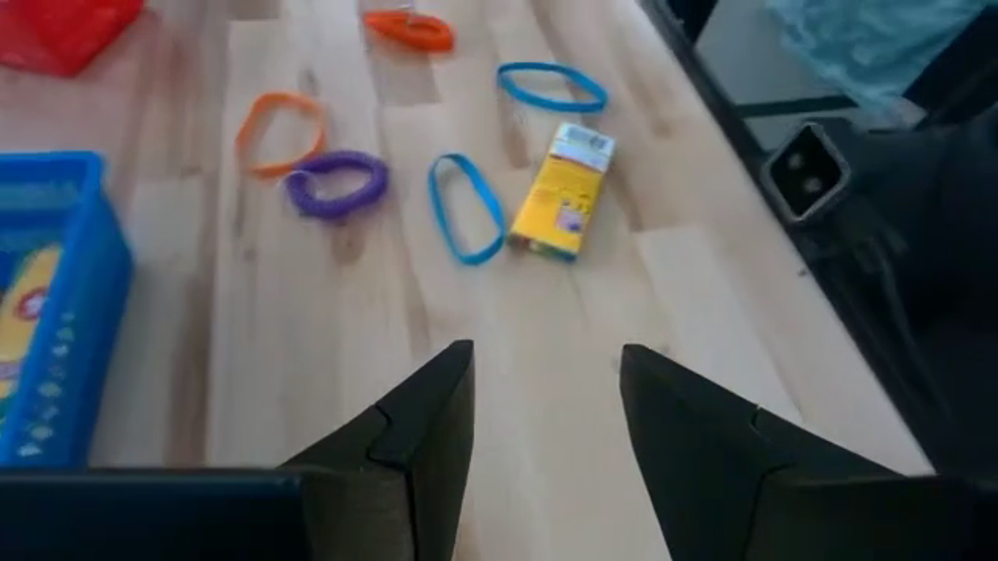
Q1. How should I move — left/right, up/down — so the gripper aims at the red basket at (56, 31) (metres)? Return JSON. Count left and up as positive.
A1. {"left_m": 0.266, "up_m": 0.093}

Q2. How distant is the yellow box at (555, 212) from the gripper fingertips (metres)? Return JSON.
A2. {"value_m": 0.173}

Q3. how much further forward from the fingertips to the red basket
I need it in metres. Return JSON.
A3. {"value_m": 0.221}

